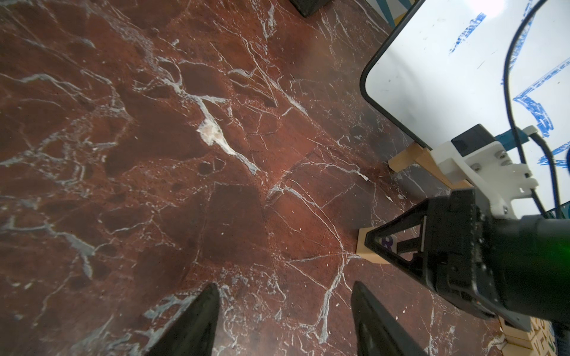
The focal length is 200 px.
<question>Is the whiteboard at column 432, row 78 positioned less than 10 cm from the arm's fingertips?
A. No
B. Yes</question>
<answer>A</answer>
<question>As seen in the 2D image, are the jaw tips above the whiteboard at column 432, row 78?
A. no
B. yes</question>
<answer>A</answer>
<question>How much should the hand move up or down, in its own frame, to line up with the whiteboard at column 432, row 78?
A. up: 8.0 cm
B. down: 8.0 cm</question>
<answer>A</answer>
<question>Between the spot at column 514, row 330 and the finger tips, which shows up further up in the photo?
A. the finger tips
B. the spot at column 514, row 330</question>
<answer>A</answer>
